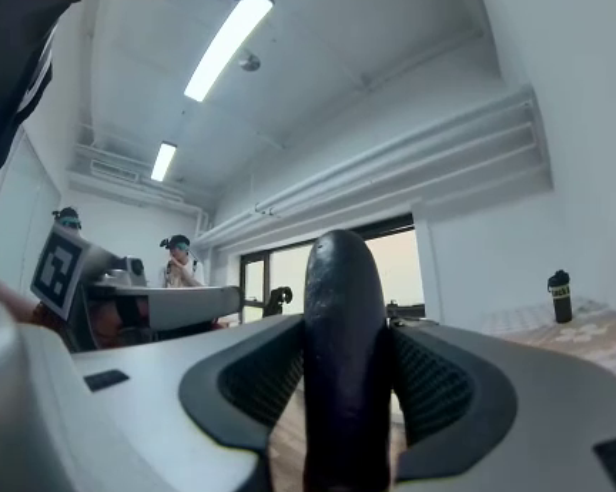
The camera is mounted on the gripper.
Q: Compute the depth of the eggplant at (347, 350) in camera coordinates.
A: 0.09 meters.
Q: What's the z-distance of the surface at (263, 63) from the camera?
A: 1.79 meters.
Q: Which one is farther, camera-wise: the surface at (217, 99) or the surface at (429, 27)?
A: The surface at (217, 99).
Q: What is the distance between the surface at (424, 184) and the eggplant at (347, 350), measured point to point?
A: 1.80 meters.
Q: The surface at (431, 40) from the surface at (429, 27), distance?
A: 0.14 meters.
